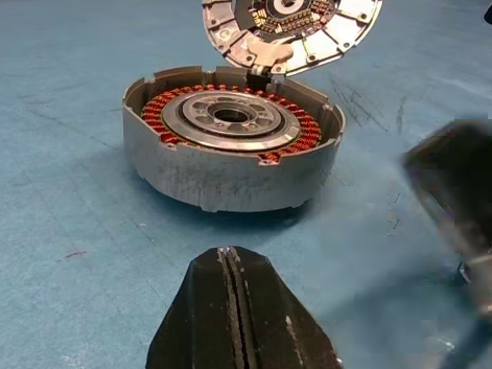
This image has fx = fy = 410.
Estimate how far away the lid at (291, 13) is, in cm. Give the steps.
Actual size ≈ 9.1 cm
Endpoints: (204, 13), (378, 13)
Apparent size = 378 - 204 = 174 px
Distance = focal length * actual size / apparent size = 410 * 9.1 / 174 = 21.4 cm
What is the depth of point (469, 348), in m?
0.131
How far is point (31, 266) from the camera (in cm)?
14.5
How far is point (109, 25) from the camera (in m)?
0.345
